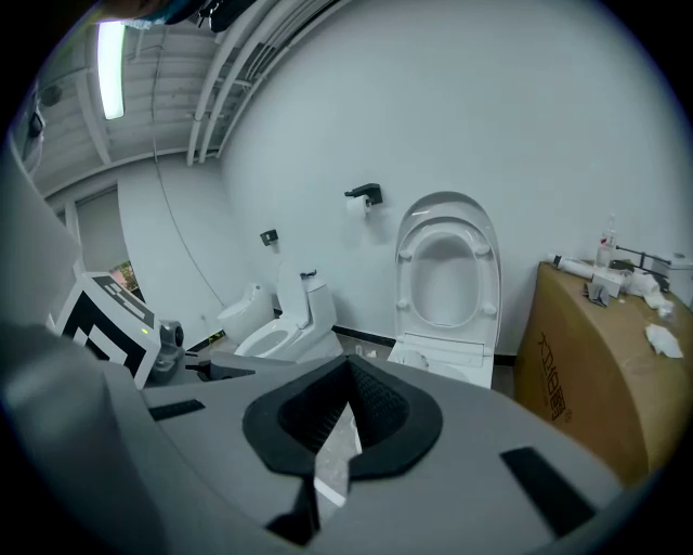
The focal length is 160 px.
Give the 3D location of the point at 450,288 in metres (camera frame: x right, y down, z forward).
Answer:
(0.367, 0.048, 0.536)

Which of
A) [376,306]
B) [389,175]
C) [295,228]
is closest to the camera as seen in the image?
[389,175]

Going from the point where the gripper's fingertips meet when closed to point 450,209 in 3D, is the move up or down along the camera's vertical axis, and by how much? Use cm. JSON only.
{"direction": "up", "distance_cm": 27.2}

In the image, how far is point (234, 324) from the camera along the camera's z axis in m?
1.482

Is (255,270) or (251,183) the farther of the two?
(255,270)

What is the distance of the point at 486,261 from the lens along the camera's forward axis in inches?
15.87

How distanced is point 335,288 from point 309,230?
0.506 m

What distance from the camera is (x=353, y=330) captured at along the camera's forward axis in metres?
1.365

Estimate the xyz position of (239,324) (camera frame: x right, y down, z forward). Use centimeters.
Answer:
(-116.2, 52.0, 150.2)

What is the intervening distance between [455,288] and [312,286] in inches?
31.82

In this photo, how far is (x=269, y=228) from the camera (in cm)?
155.0

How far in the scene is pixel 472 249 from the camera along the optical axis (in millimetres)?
415

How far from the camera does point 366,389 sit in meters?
0.081

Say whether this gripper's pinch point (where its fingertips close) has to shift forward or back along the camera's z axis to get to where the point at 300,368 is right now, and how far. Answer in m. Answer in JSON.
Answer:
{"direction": "back", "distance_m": 0.019}

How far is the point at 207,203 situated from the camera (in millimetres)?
1773

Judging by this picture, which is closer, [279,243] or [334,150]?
[334,150]

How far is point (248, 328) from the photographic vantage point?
1.546m

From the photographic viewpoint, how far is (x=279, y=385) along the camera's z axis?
6.7 cm

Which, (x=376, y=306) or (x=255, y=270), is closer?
(x=376, y=306)

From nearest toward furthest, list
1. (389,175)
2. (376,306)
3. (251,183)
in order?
(389,175)
(376,306)
(251,183)

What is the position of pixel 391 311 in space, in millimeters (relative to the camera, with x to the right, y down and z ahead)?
(280, 242, 1061)

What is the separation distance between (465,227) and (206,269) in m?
2.708

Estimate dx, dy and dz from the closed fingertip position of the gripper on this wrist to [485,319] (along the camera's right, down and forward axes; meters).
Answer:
(0.452, 0.090, 0.328)

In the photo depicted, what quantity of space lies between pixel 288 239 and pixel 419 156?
3.965ft

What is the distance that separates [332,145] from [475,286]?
41.01 inches

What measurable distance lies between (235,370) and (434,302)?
631 millimetres

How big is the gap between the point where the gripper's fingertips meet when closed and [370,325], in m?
1.180
